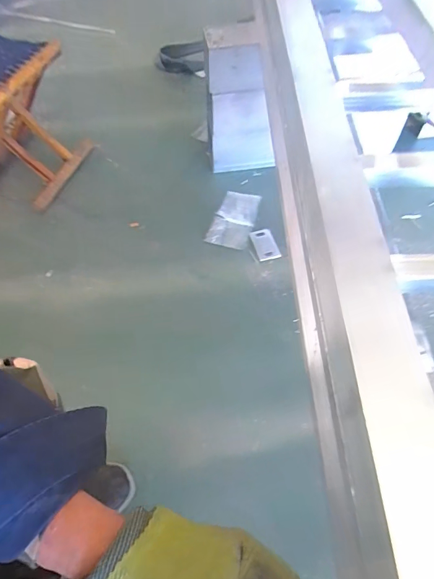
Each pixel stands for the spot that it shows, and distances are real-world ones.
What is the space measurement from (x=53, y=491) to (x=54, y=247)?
2.730 ft

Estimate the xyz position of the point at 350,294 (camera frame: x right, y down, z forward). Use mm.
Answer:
(107, 5, 307)

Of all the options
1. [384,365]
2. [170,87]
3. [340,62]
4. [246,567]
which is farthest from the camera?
[170,87]

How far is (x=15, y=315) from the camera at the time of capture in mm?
830

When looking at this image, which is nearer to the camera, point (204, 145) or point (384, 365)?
point (384, 365)

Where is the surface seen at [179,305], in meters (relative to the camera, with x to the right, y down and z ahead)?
(-0.087, 0.039, 0.873)

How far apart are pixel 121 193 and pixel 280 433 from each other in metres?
0.735

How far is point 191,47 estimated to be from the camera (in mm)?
1269

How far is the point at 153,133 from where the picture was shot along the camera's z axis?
1.152m

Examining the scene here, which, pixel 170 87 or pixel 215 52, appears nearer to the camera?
pixel 215 52

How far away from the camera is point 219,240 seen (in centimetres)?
94.0

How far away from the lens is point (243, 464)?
0.687m

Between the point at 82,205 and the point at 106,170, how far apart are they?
134 millimetres

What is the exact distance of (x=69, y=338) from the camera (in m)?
0.823

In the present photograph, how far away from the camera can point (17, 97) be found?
34.35 inches

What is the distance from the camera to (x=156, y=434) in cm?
72.3

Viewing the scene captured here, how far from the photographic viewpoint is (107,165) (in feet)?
3.506

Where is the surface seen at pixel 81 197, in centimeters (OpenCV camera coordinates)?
(-36.1, -24.4, 101.7)

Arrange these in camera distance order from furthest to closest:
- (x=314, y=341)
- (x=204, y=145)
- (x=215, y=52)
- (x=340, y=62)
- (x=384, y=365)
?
1. (x=204, y=145)
2. (x=215, y=52)
3. (x=340, y=62)
4. (x=314, y=341)
5. (x=384, y=365)

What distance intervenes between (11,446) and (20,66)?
2.886ft

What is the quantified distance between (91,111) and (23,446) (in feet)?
3.608

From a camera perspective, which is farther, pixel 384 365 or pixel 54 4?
pixel 54 4

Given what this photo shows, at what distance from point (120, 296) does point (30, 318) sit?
201mm
